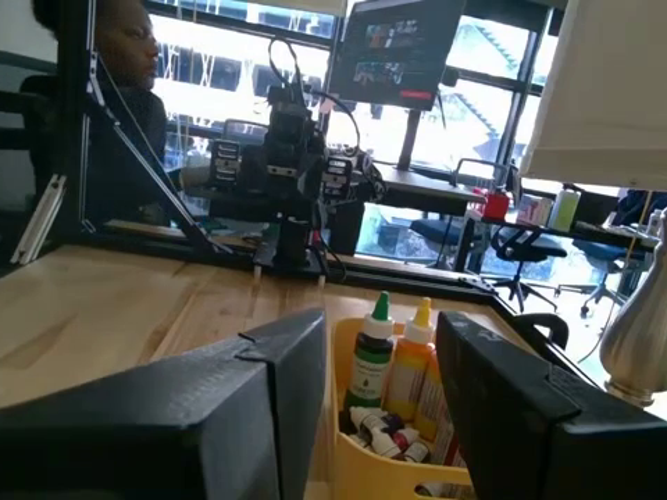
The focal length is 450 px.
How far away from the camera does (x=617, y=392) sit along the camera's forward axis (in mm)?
364

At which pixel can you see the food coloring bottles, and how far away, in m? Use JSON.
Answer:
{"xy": [370, 361], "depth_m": 0.406}

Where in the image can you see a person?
(114, 84)

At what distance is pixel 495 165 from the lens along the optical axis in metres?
3.596

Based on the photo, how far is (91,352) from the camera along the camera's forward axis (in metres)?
0.448

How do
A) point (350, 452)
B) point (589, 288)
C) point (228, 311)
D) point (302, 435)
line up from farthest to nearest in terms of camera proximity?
point (589, 288)
point (228, 311)
point (350, 452)
point (302, 435)

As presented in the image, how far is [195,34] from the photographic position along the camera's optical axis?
10.386 feet

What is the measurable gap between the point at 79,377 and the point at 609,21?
0.487 metres

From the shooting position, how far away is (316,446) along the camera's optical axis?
0.375 meters

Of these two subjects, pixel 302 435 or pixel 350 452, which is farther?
pixel 350 452

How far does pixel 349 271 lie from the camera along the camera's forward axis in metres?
0.807

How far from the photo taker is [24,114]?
72.8 cm

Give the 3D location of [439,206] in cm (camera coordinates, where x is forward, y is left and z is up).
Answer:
(122.8, -28.9, 11.8)

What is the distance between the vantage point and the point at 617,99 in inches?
10.23

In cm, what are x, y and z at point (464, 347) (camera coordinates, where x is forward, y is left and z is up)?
(8.6, -2.5, -1.9)

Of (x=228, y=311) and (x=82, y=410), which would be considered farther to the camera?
(x=228, y=311)

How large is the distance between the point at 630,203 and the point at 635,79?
9.918 feet

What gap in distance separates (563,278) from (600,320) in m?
0.434

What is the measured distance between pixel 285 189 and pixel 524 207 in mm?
2320
